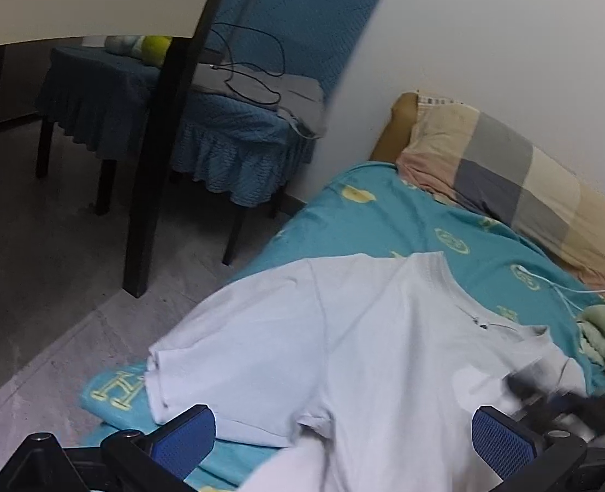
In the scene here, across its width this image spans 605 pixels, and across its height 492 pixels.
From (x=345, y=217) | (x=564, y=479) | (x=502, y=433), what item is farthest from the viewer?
(x=345, y=217)

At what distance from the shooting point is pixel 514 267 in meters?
0.747

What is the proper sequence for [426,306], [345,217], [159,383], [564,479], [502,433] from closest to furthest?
[564,479], [502,433], [159,383], [426,306], [345,217]

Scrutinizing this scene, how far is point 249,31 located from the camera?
3.756 ft

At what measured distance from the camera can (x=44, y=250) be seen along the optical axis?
89.8 cm

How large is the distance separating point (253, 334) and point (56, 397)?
0.528m

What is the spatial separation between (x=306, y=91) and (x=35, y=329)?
2.978 ft

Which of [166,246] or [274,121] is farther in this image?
[166,246]

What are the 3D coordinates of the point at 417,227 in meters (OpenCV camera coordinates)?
(0.197, -0.034, 0.684)

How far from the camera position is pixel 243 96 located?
906 millimetres

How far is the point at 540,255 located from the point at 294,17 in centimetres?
97.4

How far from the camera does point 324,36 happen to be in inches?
44.49

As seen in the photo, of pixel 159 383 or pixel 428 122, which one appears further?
pixel 428 122

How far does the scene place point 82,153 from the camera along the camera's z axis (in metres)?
1.308

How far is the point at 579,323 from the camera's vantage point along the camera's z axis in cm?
67.8

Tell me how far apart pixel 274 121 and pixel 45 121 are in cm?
75.4

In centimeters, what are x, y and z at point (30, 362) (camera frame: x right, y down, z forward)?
(-54.1, 19.9, 64.4)

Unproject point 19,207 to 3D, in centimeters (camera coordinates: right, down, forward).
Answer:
(-83.6, -15.0, 98.8)

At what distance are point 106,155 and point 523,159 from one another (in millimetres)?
1069

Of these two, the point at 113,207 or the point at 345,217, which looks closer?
the point at 345,217

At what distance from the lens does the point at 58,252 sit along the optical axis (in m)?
0.909

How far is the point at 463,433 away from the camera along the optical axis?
0.953ft

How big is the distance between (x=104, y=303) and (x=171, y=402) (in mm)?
675
